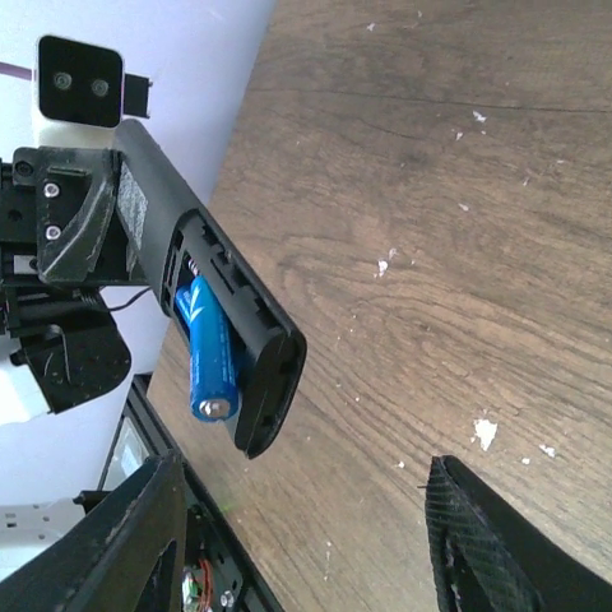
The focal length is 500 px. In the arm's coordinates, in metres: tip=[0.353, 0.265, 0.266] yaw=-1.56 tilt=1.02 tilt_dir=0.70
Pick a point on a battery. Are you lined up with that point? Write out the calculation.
Battery: pixel (213, 388)
Going straight down, the gripper lands at: (325, 485)
Error right in the image ≈ -0.022 m
Error up in the image ≈ 0.019 m
Image right, in the arm's axes = (cos(yaw), sin(yaw)) = (cos(-1.56), sin(-1.56)) = (0.011, -1.000)
Image up, in the arm's axes = (-sin(yaw), cos(yaw)) = (1.000, 0.011)
Move = error right * image right + error up * image up = -0.022 * (0.011, -1.000) + 0.019 * (1.000, 0.011) = (0.019, 0.022) m
Target = tip + move = (0.353, 0.265) + (0.019, 0.022) = (0.372, 0.287) m
Distance to move = sqrt(0.019^2 + 0.022^2) = 0.029 m
Lined up (within 0.02 m)? 0.029 >= 0.02, so no
